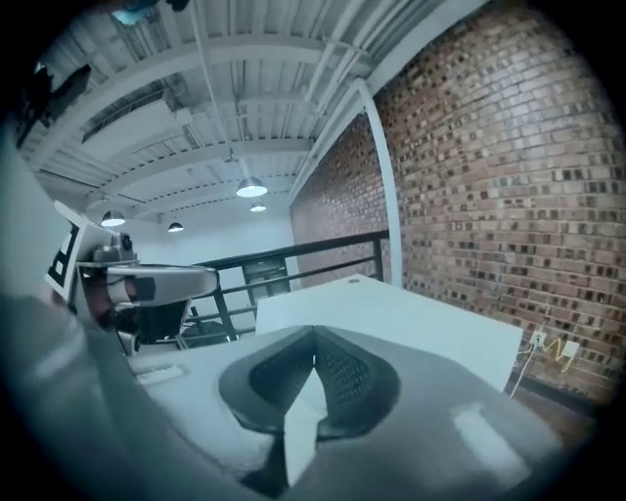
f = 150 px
1. What is the depth value of point (396, 160)?
The distance from the camera to point (396, 160) comes out to 1.1 m.
2. What is the depth value of point (262, 220)?
In this image, the depth of point (262, 220) is roughly 5.6 m.
3. Tell me the distance from the viewpoint to point (262, 129).
In camera coordinates, point (262, 129) has a depth of 2.1 m.
4. How do point (227, 209) and point (311, 166) compare, which is closer to the camera?
Between point (311, 166) and point (227, 209), the nearer to the camera turns out to be point (311, 166).
5. I want to know how far point (396, 160) is from point (282, 174).
The real-world distance between point (396, 160) and point (282, 174) is approximately 3.9 m.
